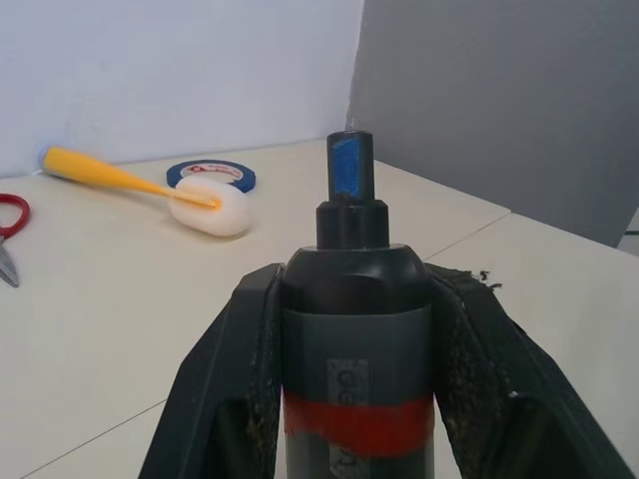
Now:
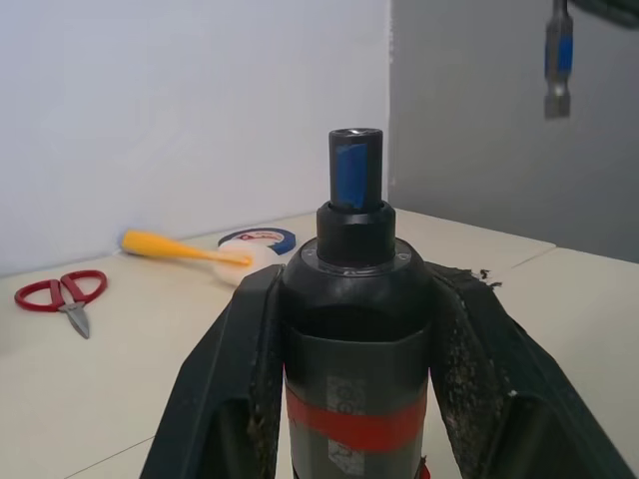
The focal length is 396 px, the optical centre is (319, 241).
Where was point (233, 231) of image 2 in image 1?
[181, 160]
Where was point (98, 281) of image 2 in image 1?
[18, 210]
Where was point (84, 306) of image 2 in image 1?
[4, 242]
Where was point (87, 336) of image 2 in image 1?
[16, 284]
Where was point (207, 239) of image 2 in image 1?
[151, 166]
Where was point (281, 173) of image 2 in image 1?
[238, 98]
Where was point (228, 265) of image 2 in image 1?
[188, 206]
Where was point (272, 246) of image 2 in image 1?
[233, 184]
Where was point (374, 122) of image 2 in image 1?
[342, 54]
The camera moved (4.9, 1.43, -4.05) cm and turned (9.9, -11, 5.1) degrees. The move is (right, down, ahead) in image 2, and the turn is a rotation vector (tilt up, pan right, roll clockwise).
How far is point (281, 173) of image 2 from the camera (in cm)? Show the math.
Same point in image 1: (238, 98)
Lens distortion: small
Without the rotation = (238, 98) rotated by (-9.9, 11, -5.1) degrees = (308, 178)
Parallax in x = 308 - 281 = 27 px
Pixels from centre = 308 - 319 = -11 px
Depth = (focal length * move right - pixels from centre * move ahead) / parallax = (396 * 4.9 - (-11) * (-4.05)) / 27 = (1940.4 - 44.55) / 27 = 1895.85 / 27 = 70.2 cm
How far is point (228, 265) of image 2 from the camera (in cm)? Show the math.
Same point in image 1: (188, 206)
Lens distortion: small
Without the rotation = (188, 206) rotated by (-9.9, 11, -5.1) degrees = (269, 283)
Parallax in x = 269 - 228 = 41 px
Pixels from centre = 269 - 319 = -50 px
Depth = (focal length * move right - pixels from centre * move ahead) / parallax = (396 * 4.9 - (-50) * (-4.05)) / 41 = (1940.4 - 202.5) / 41 = 1737.9 / 41 = 42.4 cm
